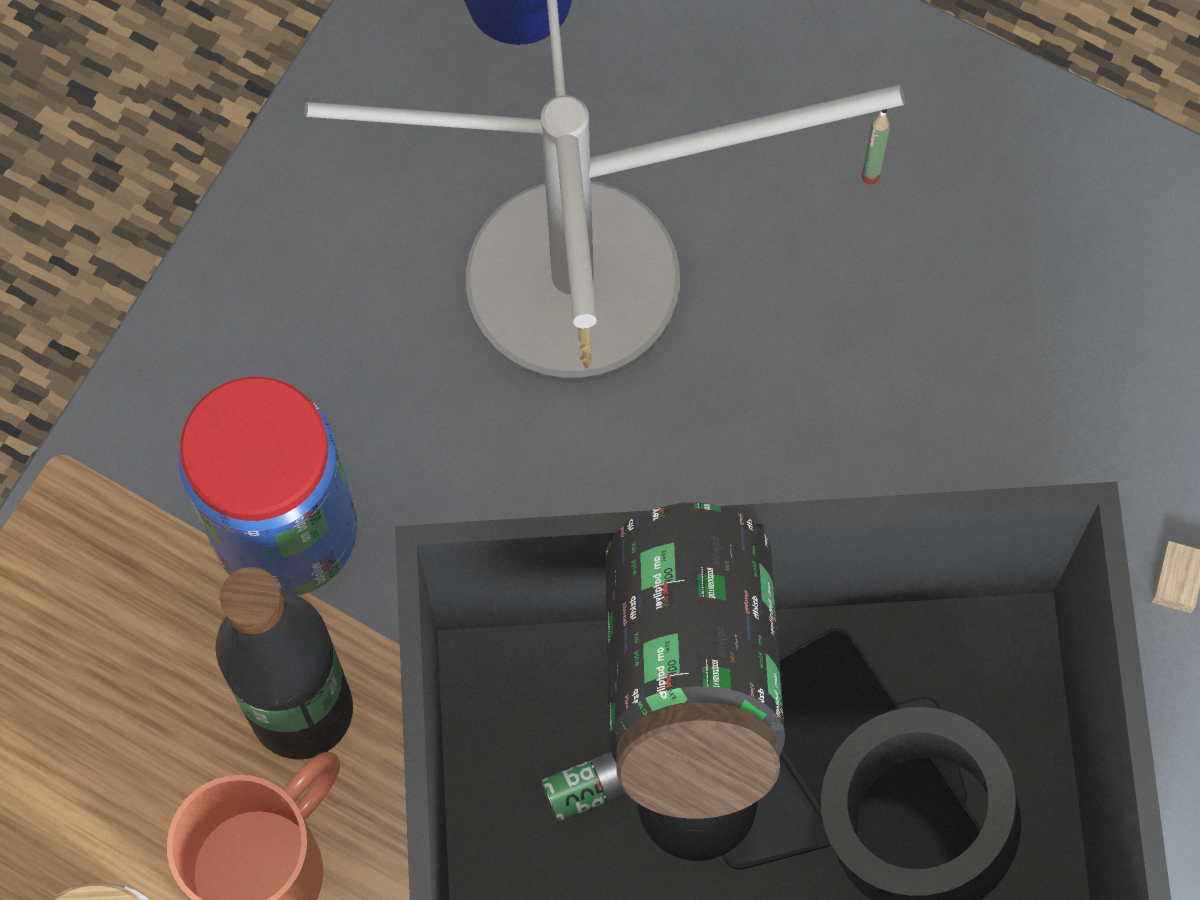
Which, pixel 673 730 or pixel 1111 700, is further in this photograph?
pixel 1111 700

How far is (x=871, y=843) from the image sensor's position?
1558 mm

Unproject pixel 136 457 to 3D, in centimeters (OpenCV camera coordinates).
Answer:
(-27.5, 0.4, 166.4)

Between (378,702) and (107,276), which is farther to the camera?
(107,276)

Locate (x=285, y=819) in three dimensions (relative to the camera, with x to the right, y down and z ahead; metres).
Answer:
(-0.178, 0.209, 1.587)

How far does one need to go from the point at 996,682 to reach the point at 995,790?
12.0 centimetres

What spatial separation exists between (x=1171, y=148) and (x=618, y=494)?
1.335 ft

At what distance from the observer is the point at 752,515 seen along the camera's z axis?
146.9 centimetres

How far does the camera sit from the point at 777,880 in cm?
157.3

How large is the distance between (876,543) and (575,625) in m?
0.203

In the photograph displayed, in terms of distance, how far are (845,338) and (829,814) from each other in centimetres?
31.5

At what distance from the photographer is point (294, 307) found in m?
1.694

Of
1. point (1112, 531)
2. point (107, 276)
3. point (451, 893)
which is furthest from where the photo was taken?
point (107, 276)

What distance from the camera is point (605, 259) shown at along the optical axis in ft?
5.536

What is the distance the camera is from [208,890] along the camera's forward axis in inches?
61.96

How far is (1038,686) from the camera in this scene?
1.609m

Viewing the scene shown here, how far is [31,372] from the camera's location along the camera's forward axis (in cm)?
241.8
